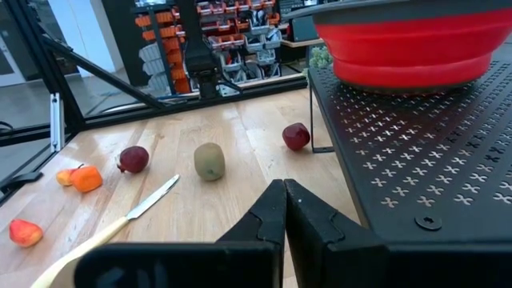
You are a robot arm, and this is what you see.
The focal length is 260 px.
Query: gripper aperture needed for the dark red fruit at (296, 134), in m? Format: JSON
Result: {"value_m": 0.042}
